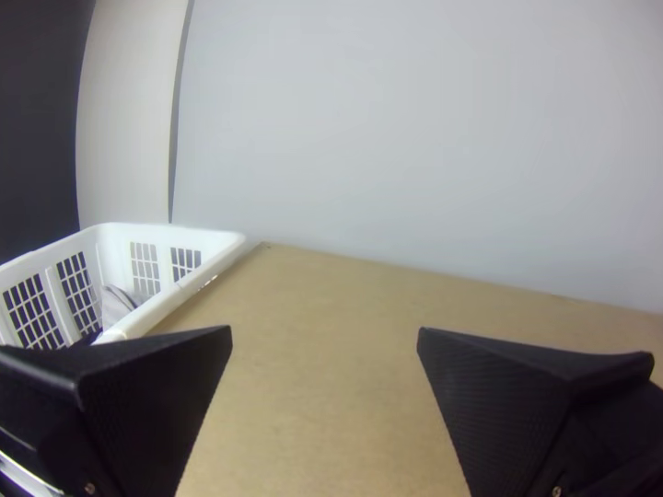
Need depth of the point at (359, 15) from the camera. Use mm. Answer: 604 mm
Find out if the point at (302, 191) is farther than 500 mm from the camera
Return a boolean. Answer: true
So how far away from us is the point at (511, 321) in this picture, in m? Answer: 0.388 m
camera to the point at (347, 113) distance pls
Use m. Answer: 0.688 m
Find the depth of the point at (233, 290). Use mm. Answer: 387 mm
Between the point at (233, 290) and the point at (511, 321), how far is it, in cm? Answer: 38.1 cm
